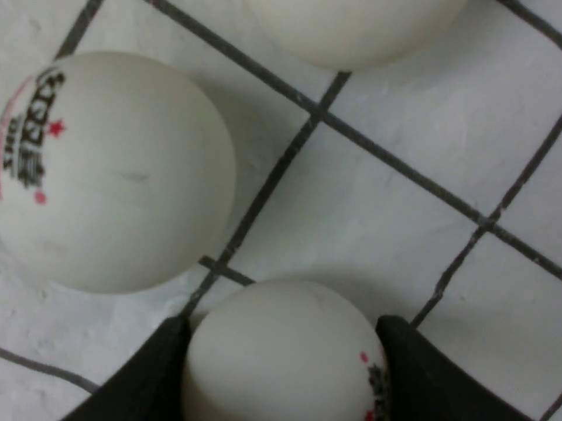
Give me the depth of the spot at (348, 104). 0.112 m from the camera.
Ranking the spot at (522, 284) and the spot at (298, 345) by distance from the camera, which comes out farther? Farther: the spot at (522, 284)
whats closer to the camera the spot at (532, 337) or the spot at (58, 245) It looks like the spot at (58, 245) is nearer.
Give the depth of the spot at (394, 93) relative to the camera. Its depth is about 0.114 m.
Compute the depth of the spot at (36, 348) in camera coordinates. Roughly 0.113 m.
